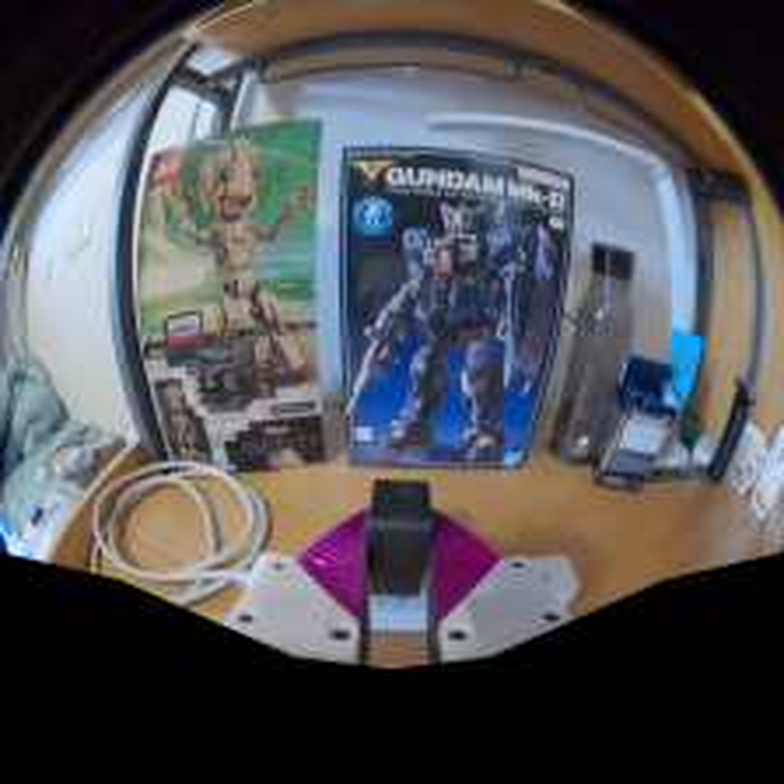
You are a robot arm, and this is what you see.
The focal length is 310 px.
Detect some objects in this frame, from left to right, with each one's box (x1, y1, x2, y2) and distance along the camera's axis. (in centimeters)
1. coiled white cable: [91, 462, 270, 606], 16.9 cm
2. Gundam model kit box: [136, 122, 326, 469], 22.5 cm
3. Gundam model kit box: [343, 147, 574, 466], 22.0 cm
4. clear water bottle: [550, 242, 634, 466], 25.1 cm
5. small dark blue box: [595, 354, 679, 494], 22.9 cm

